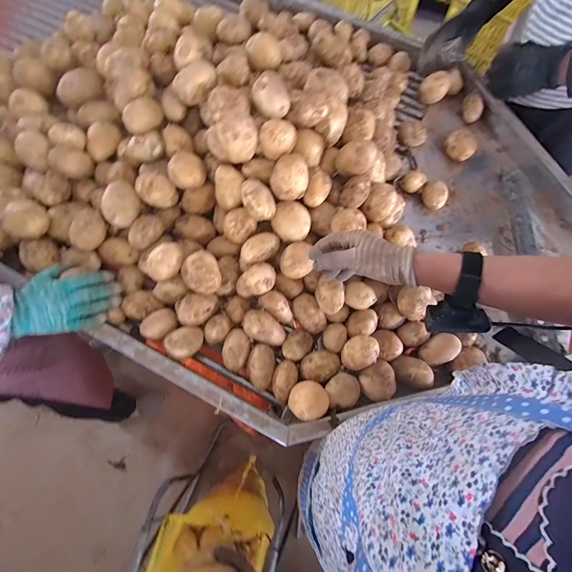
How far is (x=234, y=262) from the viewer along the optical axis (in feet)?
1.950

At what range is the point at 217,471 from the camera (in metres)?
1.274

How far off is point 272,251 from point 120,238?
1.028 feet

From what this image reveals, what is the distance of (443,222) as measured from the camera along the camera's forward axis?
689mm

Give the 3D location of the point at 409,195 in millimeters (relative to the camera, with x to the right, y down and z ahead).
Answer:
(283, -206, 699)

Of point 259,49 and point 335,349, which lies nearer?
point 335,349

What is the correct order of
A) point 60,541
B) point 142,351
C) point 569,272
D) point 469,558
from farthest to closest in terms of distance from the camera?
1. point 60,541
2. point 142,351
3. point 569,272
4. point 469,558

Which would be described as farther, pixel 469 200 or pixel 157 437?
pixel 157 437

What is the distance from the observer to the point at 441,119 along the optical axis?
776 mm

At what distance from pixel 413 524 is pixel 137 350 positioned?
18.44 inches

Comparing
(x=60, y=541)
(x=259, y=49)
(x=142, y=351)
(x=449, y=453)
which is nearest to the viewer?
(x=449, y=453)

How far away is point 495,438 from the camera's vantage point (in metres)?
0.217

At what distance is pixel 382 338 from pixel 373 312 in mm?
50

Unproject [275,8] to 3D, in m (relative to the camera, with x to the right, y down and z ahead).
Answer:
(-0.030, -0.777, 0.855)

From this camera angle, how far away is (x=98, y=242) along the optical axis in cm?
58.2

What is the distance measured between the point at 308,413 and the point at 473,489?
0.299 metres

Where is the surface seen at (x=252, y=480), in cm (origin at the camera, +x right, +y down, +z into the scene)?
(-12.3, 71.5, 112.1)

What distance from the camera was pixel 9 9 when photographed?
0.905 m

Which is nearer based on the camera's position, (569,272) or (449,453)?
(449,453)

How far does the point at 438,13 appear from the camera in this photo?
169.3 centimetres

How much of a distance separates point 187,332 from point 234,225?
0.209m

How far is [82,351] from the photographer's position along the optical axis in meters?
0.953

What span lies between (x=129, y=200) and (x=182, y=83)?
0.230 m
